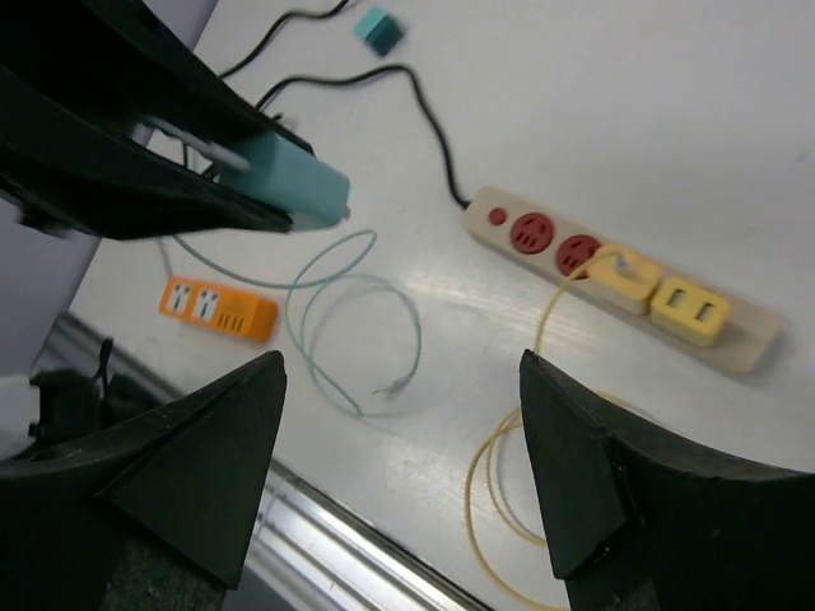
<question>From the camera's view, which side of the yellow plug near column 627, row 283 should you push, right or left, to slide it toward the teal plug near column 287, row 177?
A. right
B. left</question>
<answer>A</answer>
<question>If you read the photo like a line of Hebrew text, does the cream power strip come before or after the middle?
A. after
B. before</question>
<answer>B</answer>
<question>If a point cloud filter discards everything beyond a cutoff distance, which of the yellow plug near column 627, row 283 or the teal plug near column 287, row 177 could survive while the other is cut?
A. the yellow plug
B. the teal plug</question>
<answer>B</answer>
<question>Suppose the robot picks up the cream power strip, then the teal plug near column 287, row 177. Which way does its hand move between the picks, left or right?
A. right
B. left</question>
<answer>B</answer>
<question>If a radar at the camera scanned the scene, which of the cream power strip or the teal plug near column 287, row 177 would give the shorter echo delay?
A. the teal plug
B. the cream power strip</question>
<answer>A</answer>
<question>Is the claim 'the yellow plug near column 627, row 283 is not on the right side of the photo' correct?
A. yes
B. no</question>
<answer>B</answer>
